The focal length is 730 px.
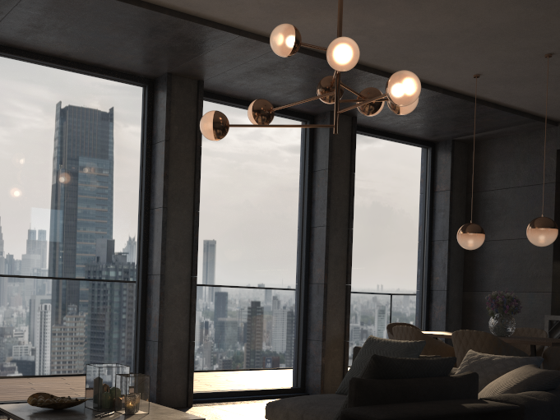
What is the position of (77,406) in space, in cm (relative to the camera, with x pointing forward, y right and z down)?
(424, -122, 118)

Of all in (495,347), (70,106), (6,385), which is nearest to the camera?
(495,347)

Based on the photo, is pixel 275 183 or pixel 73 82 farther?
pixel 275 183

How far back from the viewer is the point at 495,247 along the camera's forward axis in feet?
28.3

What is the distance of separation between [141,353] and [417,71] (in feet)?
11.5

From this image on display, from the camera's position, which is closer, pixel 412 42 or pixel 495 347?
pixel 495 347

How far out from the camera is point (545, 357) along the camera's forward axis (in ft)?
20.3

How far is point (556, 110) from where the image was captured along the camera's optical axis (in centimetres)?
775

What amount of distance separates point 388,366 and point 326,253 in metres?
4.51

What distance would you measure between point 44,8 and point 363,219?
14.2 ft

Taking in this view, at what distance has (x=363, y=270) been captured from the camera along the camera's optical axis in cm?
831

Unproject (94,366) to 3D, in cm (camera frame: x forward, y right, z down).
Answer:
(416, -109, 92)

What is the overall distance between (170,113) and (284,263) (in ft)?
6.64

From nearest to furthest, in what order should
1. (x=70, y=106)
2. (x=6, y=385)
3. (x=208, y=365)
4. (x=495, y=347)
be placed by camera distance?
(x=495, y=347) < (x=6, y=385) < (x=70, y=106) < (x=208, y=365)

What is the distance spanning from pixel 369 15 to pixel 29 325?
3643mm

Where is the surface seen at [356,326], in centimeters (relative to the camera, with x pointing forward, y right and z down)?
(818, 87, 132)

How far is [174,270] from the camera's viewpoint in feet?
21.5

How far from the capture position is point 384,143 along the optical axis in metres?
8.65

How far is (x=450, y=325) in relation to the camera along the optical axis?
8734 mm

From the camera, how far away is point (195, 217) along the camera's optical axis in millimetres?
6688

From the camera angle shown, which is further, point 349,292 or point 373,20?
point 349,292

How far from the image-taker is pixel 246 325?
7.28 meters

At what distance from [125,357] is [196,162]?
1908mm
